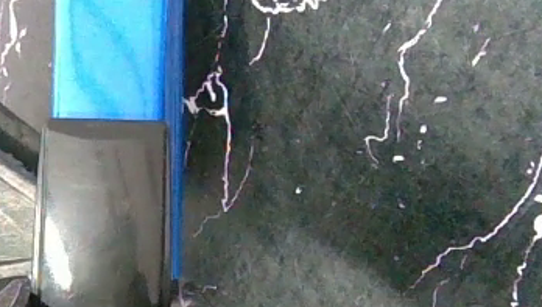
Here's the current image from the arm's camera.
the surface at (44, 47) camera distance:
233 mm.
sensor-to-surface at (147, 203) distance:
130 mm.
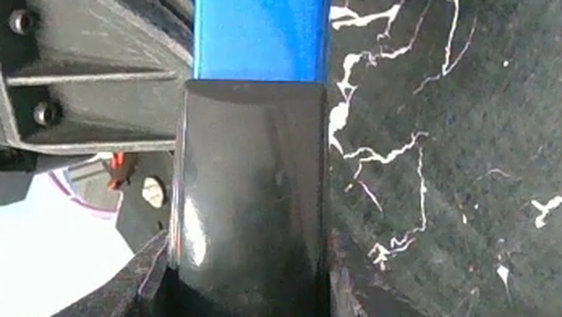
the surface at (454, 230) camera distance:
285 mm.
sensor-to-surface at (306, 157) distance:
116 mm.
